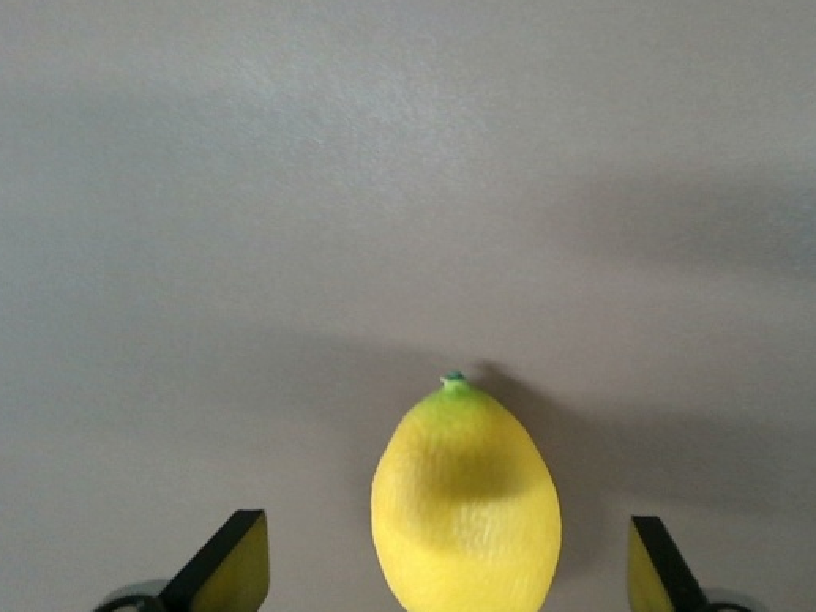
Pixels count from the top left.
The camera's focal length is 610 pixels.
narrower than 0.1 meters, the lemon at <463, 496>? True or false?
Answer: true
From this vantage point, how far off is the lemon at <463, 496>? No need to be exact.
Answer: Roughly 7 inches.
